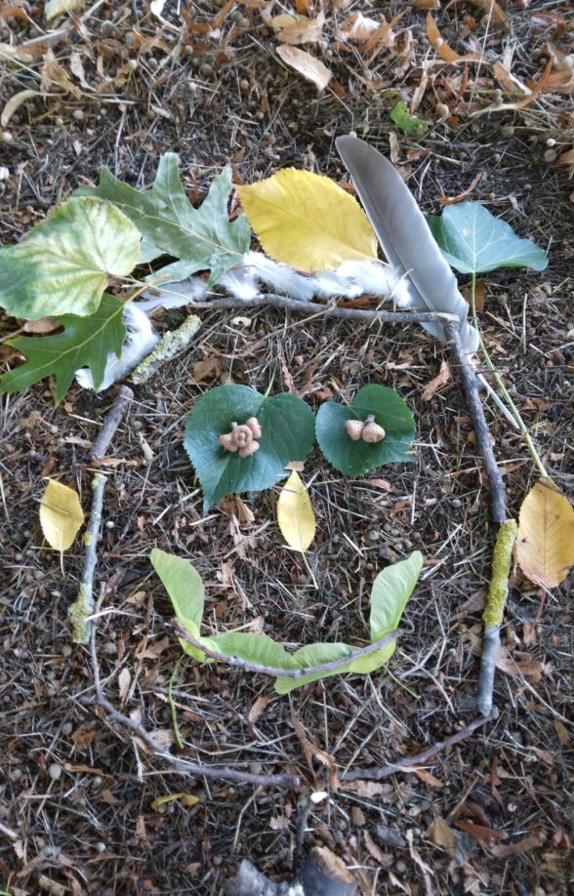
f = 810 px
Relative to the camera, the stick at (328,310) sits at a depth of 448 mm.
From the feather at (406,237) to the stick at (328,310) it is 60 mm.
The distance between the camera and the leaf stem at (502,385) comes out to 453 mm.
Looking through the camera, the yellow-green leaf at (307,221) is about 431 mm away.
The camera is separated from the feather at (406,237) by 449 mm.
